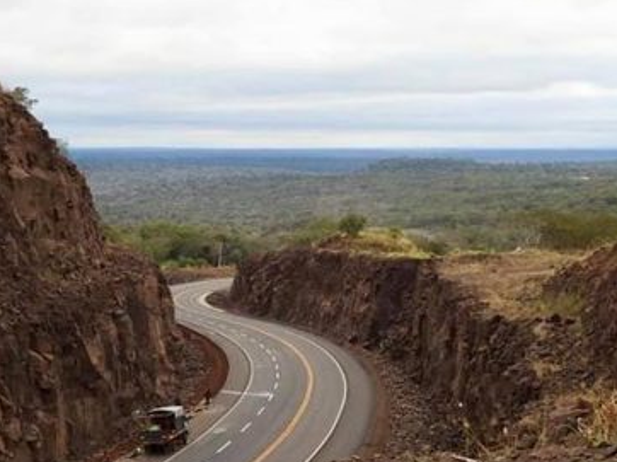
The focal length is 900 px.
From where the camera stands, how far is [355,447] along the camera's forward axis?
117 feet

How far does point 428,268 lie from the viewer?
53879mm

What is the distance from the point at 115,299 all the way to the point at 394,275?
902 inches

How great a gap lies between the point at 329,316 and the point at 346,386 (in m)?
16.8

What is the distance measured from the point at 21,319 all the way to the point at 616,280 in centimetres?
1995

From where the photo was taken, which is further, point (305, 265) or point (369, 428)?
point (305, 265)

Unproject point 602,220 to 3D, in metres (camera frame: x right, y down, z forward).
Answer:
(21.04, -0.68, 66.10)

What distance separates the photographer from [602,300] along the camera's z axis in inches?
1082

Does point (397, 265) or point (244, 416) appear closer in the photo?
point (244, 416)

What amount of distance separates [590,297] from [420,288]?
23.8m

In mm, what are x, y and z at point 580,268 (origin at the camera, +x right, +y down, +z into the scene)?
(9973, 1401, 33738)

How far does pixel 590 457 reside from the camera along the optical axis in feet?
39.9

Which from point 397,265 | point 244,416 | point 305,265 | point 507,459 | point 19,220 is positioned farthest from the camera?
point 305,265

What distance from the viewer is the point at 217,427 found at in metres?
39.4

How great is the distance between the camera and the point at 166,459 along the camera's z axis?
114ft

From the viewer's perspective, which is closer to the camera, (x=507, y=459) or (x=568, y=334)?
(x=507, y=459)

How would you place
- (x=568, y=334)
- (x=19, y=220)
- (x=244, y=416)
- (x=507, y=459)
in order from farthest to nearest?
1. (x=244, y=416)
2. (x=19, y=220)
3. (x=568, y=334)
4. (x=507, y=459)

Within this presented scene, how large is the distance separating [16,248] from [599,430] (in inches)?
1008

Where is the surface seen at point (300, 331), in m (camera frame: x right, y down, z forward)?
(-0.55, 7.16, 63.95)

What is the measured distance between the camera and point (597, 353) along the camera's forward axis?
2542cm

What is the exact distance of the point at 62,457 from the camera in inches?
1277

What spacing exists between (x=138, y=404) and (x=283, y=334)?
23589mm

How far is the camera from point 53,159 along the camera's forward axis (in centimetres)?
3911
